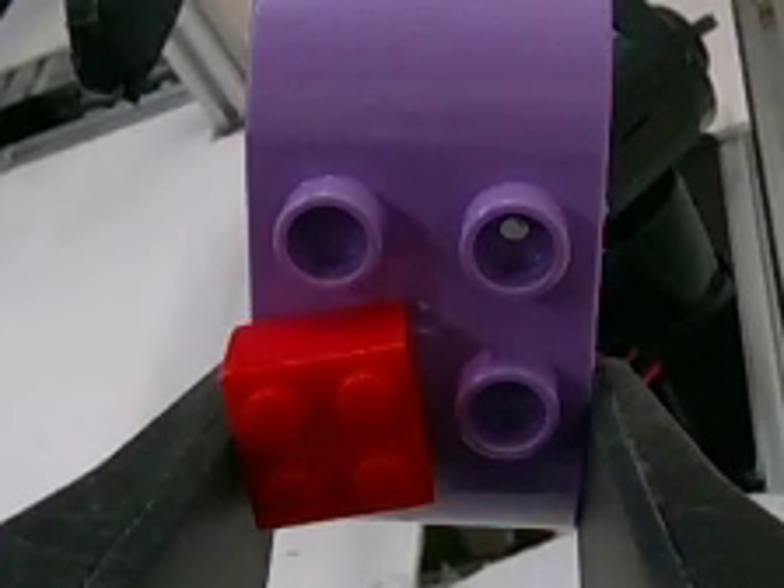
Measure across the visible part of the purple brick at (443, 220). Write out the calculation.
Real span ≈ 3.1 cm
Edges: (251, 212), (600, 228)
Span in pixels = √((600 - 251)² + (228 - 212)²) = 349 px
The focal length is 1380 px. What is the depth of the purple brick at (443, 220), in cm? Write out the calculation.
Distance from the camera = focal length × real span / span in pixels = 1380 × 3.1 / 349 = 12.3 cm
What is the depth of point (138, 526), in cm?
9.4
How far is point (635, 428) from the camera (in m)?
0.117
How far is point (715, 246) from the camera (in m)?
0.577
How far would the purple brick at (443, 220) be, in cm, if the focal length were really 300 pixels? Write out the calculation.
Distance from the camera = focal length × real span / span in pixels = 300 × 3.1 / 349 = 2.7 cm
